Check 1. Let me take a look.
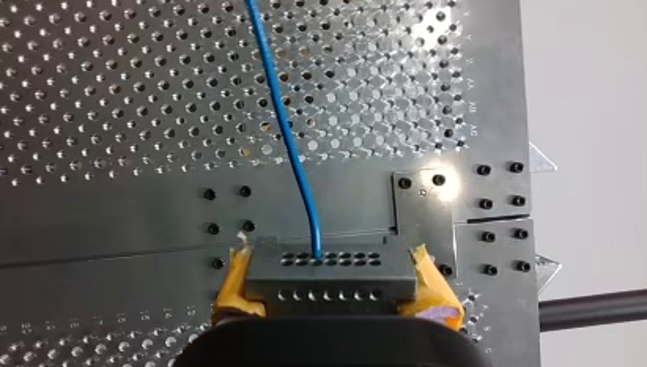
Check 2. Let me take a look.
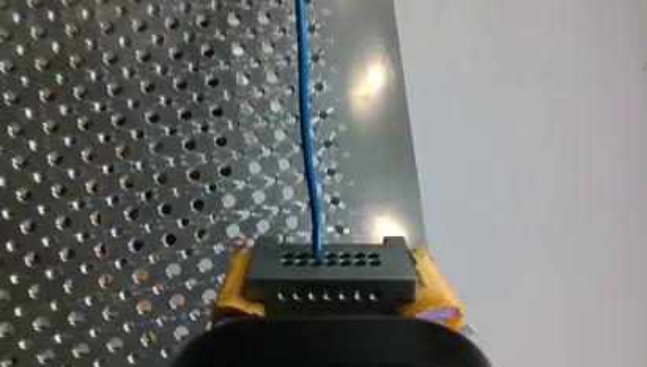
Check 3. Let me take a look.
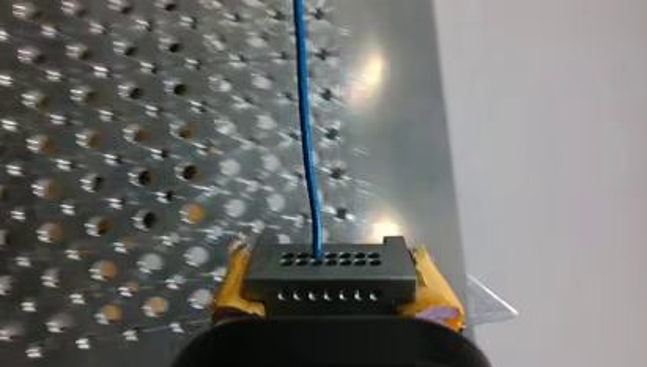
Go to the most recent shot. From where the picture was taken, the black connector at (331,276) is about 111 millimetres away.
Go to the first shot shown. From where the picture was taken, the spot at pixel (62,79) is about 395 millimetres away.
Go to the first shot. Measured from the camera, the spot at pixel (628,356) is 481 millimetres away.
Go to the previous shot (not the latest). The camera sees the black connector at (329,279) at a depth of 109 millimetres.
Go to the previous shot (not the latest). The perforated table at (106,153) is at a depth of 299 millimetres.
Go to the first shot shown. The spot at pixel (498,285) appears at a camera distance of 429 millimetres.
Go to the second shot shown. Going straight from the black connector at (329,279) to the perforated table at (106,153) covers 238 millimetres.
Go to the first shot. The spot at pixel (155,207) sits 405 millimetres from the camera.
